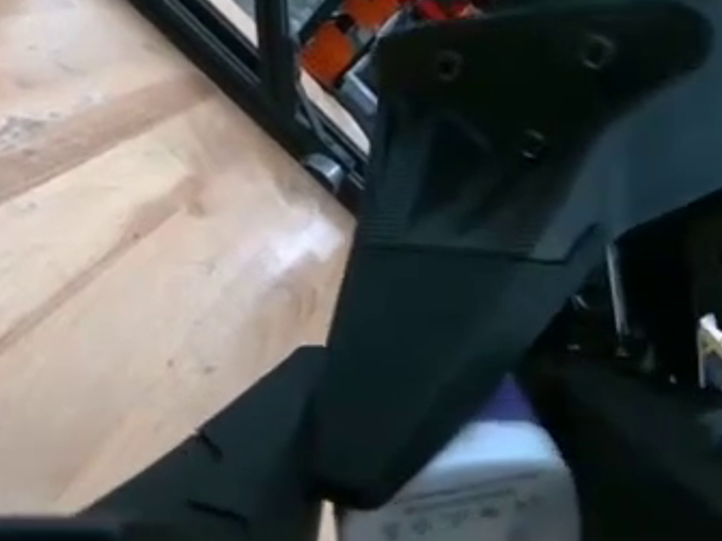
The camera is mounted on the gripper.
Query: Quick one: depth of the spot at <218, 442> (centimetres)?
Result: 7.3 cm
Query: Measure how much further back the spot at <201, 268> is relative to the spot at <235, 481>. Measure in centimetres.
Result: 29.4 cm
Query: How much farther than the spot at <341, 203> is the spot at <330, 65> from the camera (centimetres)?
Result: 199.1 cm
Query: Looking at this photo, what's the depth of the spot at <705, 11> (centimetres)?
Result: 9.4 cm
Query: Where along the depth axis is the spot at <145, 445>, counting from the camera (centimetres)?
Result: 26.2 cm
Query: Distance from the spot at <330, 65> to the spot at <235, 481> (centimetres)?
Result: 258.2 cm
